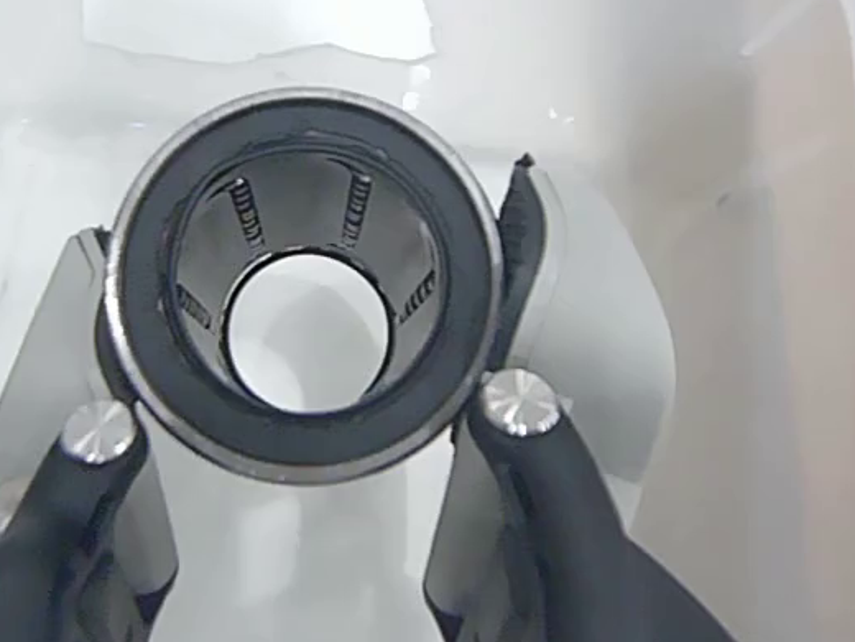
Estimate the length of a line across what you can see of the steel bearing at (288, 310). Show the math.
True size ~ 5.2 cm
Endpoints: (196, 453), (412, 120)
Size in pixels = sqrt((412 - 196)**2 + (453 - 120)**2) = 397 px
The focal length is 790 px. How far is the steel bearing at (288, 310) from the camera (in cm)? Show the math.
Depth = focal length * true size / size in pixels = 790 * 5.2 / 397 = 10.3 cm
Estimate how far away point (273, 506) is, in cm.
19.9
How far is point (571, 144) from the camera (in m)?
0.215
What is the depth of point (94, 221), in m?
0.217
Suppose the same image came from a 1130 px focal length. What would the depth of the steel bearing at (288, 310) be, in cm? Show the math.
Depth = focal length * true size / size in pixels = 1130 * 5.2 / 397 = 14.8 cm
